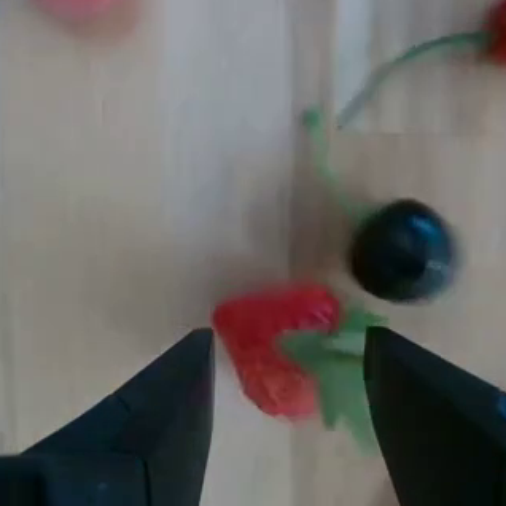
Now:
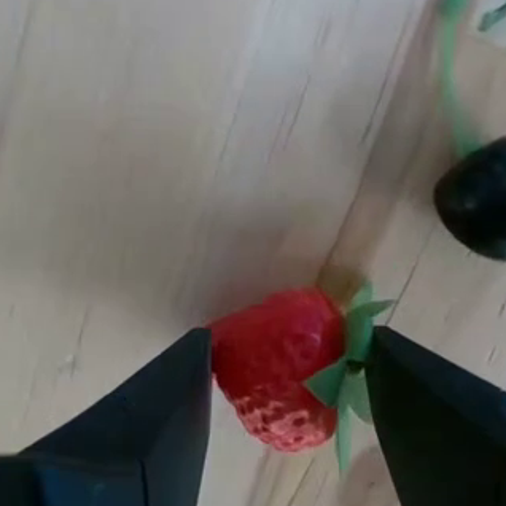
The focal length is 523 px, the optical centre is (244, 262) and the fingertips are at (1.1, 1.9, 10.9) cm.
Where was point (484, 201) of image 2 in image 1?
[383, 259]
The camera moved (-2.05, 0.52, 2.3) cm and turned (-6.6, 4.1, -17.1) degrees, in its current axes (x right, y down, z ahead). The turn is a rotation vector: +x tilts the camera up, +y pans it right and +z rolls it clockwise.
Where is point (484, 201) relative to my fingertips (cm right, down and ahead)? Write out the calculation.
Match in image 1: (383, 259)
Lens distortion: small
Corrected for the turn = (383, 259) rotated by (6.6, -4.1, 17.1) degrees = (348, 235)
Parallax in x = 348 - 484 = -136 px
Pixels from centre = 348 - 244 = 104 px
Depth = (focal length * move right - pixels from centre * move ahead) / parallax = (523 * (-2.05) - 104 * 2.3) / (-136) = (-1072.15 - 239.2) / (-136) = -1311.35 / (-136) = 9.6 cm
Right of the camera = (x - centre x) * depth / focal length = (484 - 244) * 9.6 / 523 = 4.4 cm
Down from the camera = (y - centre y) * depth / focal length = (201 - 262) * 9.6 / 523 = -1.1 cm
Offset = (right, down, depth) - fingertips = (4.4, -1.1, 9.6) - (1.1, 1.9, 10.9) = (3.3, -3.0, -1.3) cm
Is that point where the fingertips would close? no
